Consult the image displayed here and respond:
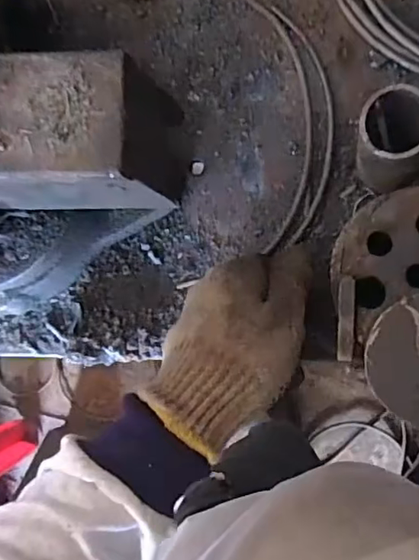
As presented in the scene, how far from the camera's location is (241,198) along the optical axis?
40.1cm

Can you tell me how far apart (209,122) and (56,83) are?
14.3 centimetres

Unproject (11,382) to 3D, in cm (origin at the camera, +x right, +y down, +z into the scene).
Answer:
(-49.4, 26.2, 142.3)

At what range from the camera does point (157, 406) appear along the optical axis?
275 millimetres

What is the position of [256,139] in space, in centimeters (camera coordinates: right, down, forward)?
(3.5, -10.0, 40.0)

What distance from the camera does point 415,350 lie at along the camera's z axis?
286mm

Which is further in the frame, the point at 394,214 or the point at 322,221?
the point at 322,221

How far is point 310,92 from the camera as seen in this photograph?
38.6 cm

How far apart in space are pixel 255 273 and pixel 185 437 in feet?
0.33

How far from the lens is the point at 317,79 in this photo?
0.39 metres

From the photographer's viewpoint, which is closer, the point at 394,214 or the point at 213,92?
the point at 394,214

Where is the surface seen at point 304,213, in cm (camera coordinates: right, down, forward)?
(6.8, -4.6, 38.2)

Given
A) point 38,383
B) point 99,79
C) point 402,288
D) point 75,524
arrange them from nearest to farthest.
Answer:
point 75,524 → point 99,79 → point 402,288 → point 38,383

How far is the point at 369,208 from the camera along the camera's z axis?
332 mm

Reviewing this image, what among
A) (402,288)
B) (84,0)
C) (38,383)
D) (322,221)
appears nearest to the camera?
(402,288)

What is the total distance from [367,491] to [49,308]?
0.26 m

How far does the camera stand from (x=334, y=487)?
347 mm

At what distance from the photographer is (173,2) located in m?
0.42

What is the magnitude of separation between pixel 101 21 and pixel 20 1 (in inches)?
2.33

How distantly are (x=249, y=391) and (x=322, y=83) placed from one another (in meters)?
0.23

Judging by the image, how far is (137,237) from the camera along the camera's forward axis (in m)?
0.41

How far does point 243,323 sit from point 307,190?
0.454ft
